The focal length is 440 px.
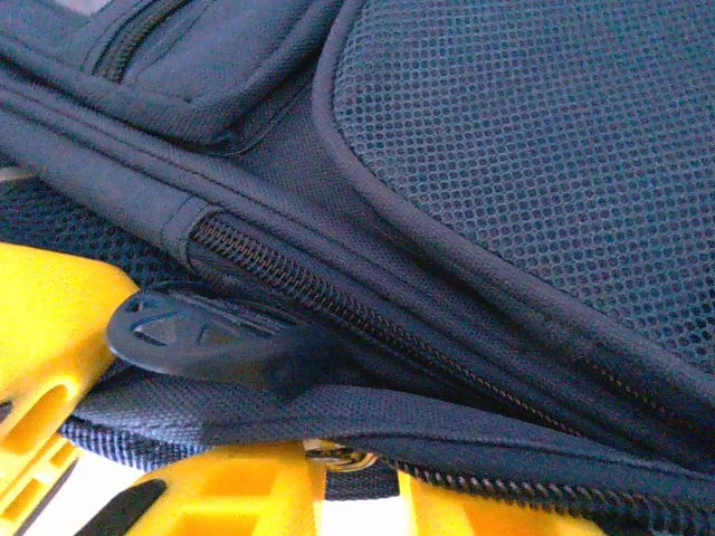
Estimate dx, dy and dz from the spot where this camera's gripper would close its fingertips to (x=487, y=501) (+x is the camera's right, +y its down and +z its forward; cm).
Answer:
(1.6, -0.4, -3.4)

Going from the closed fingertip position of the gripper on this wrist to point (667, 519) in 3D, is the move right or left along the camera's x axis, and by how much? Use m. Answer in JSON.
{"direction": "right", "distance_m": 0.039}

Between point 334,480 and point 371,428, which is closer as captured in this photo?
point 371,428

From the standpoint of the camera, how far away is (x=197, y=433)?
0.073 m

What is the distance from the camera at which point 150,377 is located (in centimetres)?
8.1

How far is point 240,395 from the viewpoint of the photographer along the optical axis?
0.076 m

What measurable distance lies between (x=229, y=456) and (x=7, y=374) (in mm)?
34

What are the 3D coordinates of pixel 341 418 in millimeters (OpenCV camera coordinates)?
(-3, 24, 69)

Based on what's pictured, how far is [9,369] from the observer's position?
0.062 metres

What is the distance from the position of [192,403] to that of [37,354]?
25 mm

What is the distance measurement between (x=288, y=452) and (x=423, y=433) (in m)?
0.024

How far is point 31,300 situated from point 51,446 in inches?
1.12

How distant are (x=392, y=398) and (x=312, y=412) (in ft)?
0.045

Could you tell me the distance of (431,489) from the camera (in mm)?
62

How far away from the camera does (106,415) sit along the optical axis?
7.9 cm

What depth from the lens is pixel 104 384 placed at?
0.083 m

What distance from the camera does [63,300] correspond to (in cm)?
7.7

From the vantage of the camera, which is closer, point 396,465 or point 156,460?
point 396,465

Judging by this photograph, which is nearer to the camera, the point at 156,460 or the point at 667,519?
the point at 667,519

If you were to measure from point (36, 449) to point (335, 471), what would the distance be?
53 millimetres

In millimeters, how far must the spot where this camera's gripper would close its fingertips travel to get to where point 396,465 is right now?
31

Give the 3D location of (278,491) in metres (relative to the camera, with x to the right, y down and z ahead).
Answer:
(-0.011, 0.032, 0.062)

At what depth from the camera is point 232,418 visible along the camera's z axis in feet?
0.240

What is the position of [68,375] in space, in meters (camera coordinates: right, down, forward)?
(-0.049, 0.018, 0.072)
